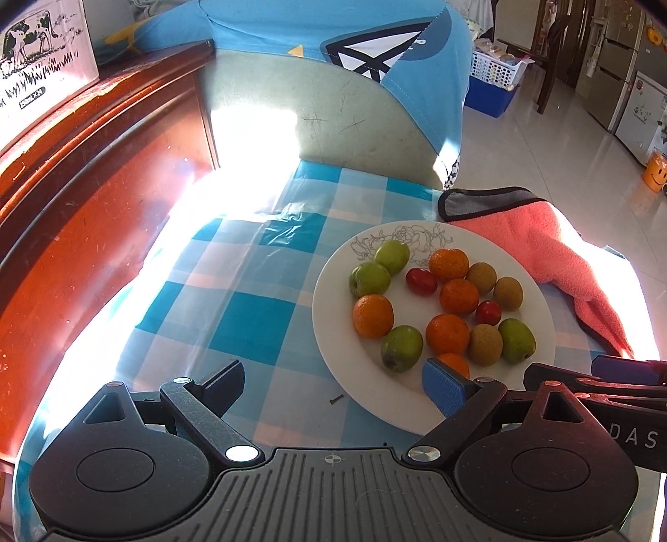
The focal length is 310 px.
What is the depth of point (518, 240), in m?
0.289
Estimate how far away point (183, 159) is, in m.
0.319
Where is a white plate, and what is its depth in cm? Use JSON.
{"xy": [397, 397], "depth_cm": 19.3}
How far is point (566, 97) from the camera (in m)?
2.114
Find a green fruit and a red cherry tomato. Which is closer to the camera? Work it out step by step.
Green fruit: pixel (401, 347), depth ~ 19.7 cm
Red cherry tomato: pixel (422, 281), depth ~ 24.6 cm
Depths: 19.7 < 24.6
Answer: green fruit
